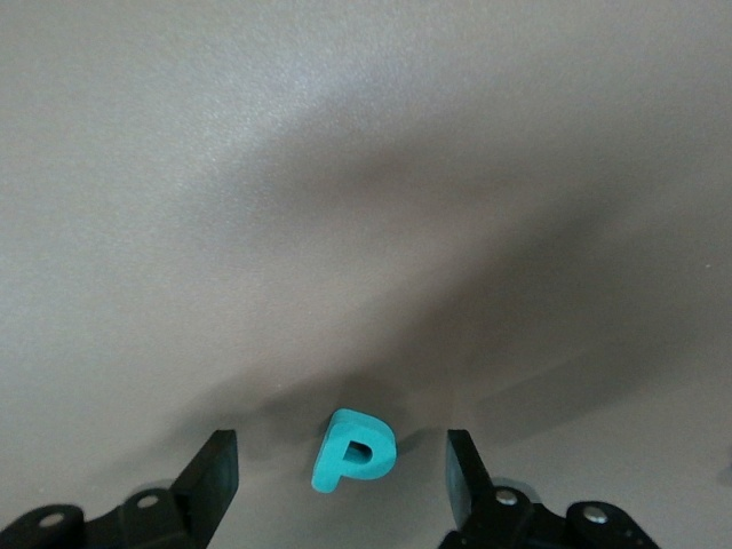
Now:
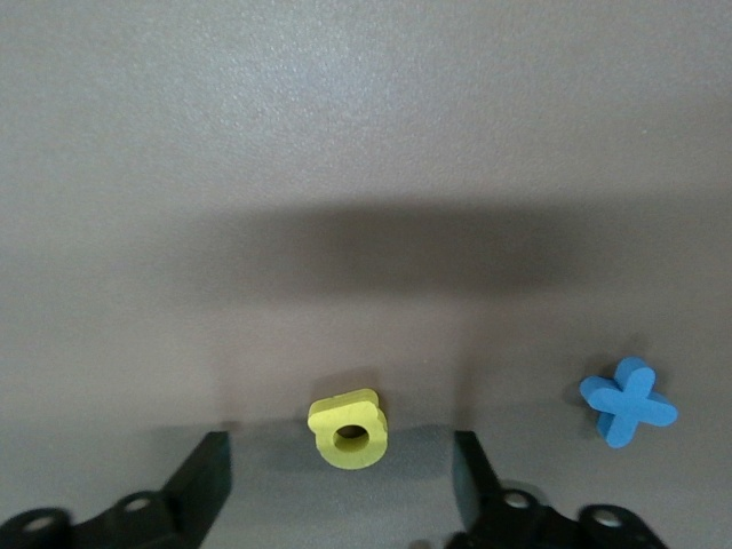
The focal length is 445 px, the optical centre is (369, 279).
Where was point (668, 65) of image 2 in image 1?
[706, 207]
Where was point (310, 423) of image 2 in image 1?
out of view
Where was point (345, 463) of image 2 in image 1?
out of view
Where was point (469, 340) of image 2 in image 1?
[618, 469]
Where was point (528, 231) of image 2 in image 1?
[636, 372]
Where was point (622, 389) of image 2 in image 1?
out of view
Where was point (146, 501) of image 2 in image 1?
on the gripper
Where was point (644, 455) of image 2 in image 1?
out of view
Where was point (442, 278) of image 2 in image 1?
[576, 433]
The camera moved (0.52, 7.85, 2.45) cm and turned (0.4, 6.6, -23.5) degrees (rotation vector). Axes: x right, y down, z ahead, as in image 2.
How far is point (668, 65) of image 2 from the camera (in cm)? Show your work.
Match in image 1: (706, 207)
Lens distortion: small
With the camera's turn undone = (706, 207) rotated by (-0.4, -6.6, 23.5) degrees = (633, 335)
Parallax in y = 335 - 65 = 270 px
Pixels from centre = 335 - 279 = 56 px
Depth = (focal length * move down - pixels from centre * move ahead) / parallax = (445 * 7.85 - 56 * 2.45) / 270 = (3493.25 - 137.2) / 270 = 3356.05 / 270 = 12.4 cm
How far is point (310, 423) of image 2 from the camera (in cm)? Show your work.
Match in image 1: out of view, so can't triangulate
Depth ~ 14.9 cm
